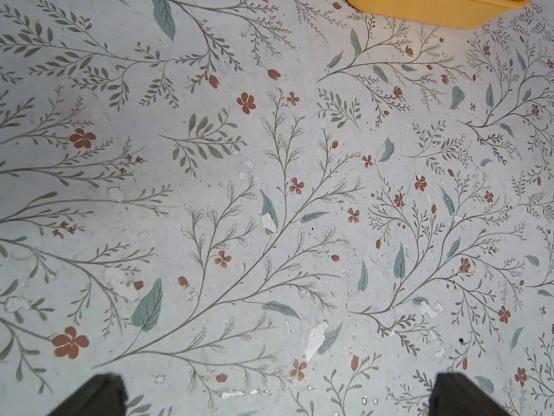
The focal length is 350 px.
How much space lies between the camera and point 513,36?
17.40 inches

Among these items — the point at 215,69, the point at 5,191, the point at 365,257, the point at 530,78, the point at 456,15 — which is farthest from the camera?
the point at 530,78

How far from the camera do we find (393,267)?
0.323 meters

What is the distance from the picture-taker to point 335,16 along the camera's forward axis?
33.7cm

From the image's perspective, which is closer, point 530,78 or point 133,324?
point 133,324

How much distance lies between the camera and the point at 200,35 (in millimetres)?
285

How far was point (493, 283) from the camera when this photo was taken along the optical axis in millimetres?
369

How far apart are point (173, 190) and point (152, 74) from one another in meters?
0.086

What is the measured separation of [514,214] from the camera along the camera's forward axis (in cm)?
39.7

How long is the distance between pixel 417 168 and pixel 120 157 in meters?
0.276

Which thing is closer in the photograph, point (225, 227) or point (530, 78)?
point (225, 227)

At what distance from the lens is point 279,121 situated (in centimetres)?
30.1

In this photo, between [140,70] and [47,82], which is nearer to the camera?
[47,82]

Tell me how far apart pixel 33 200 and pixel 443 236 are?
1.153 ft

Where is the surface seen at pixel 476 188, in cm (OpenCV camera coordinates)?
(22.5, -2.1, 37.9)

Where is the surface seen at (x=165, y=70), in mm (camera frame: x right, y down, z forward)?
(-87, -101, 272)

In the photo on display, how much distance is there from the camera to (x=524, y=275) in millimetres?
388

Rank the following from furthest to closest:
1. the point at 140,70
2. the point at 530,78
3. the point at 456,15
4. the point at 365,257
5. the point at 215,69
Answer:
the point at 530,78 > the point at 456,15 > the point at 365,257 > the point at 215,69 > the point at 140,70

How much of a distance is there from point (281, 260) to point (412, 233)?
5.52 inches

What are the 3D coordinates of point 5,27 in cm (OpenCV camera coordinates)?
(-18.2, -11.5, 23.7)

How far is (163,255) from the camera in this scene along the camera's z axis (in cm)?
25.6

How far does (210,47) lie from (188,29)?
21 mm

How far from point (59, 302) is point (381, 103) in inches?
12.31
